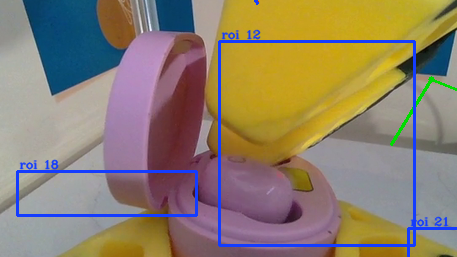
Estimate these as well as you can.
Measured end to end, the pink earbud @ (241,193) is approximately 20mm.
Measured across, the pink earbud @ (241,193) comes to 12mm.
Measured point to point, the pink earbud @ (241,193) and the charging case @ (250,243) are 11mm apart.
